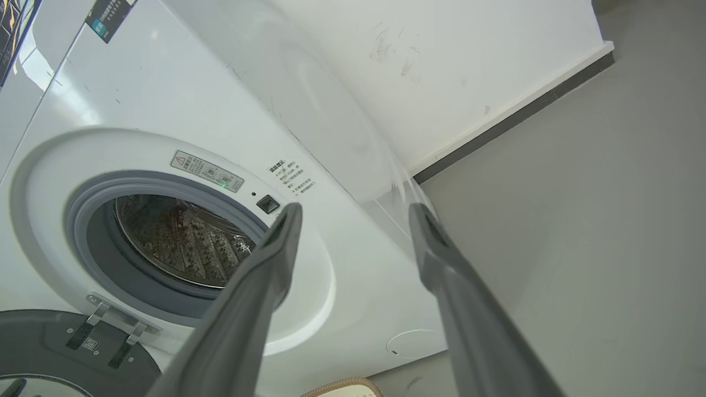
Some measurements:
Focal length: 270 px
- How far back from the lens is the spot at pixel (55, 373)? Report lengths in centimeters. A rough figure will do.
- 41 cm
- Has the spot at pixel (118, 325) got more than 100 cm of space between it and the camera?
- no
- Along the viewing direction, how far away is the spot at pixel (217, 41)? Report lengths in centimeters. A rough figure will do.
- 26 cm
